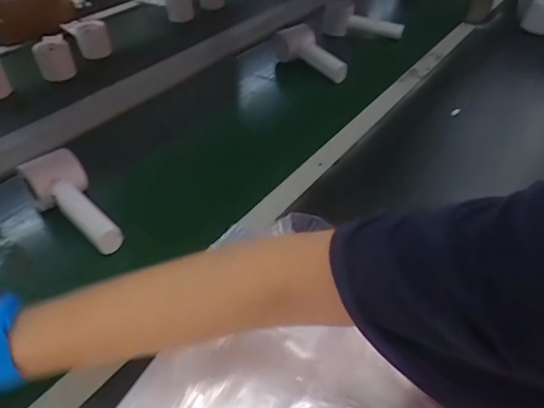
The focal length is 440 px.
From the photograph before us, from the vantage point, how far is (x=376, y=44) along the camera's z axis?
857 mm

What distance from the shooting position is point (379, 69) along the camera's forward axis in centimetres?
98.3

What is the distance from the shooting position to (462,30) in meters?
0.95

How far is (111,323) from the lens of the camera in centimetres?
26.6

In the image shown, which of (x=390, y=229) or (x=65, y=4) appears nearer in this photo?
(x=390, y=229)

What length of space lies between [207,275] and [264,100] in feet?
1.75

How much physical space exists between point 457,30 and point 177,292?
2.970 feet

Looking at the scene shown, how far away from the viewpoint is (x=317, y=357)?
32.9 cm

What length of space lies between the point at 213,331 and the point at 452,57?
0.73 metres

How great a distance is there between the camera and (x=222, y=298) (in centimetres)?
27.0

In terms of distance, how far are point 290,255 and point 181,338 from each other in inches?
3.57

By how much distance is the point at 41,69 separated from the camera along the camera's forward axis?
722mm

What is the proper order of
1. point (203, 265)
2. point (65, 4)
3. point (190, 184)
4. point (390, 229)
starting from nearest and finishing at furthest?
point (390, 229)
point (203, 265)
point (190, 184)
point (65, 4)

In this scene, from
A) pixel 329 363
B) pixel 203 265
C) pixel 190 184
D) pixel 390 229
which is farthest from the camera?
pixel 190 184

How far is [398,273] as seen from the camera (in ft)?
0.73

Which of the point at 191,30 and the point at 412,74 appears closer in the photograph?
the point at 412,74

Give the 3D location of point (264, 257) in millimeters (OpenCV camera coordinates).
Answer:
(-5, 32, 258)

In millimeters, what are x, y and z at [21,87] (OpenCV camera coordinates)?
(-407, -189, 711)

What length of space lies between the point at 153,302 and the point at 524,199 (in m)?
0.21

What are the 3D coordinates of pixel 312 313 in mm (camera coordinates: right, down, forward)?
(25, 67, 267)

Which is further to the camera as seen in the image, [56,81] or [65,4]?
[65,4]

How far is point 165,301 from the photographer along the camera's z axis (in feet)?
0.89

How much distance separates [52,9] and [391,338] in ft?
2.98
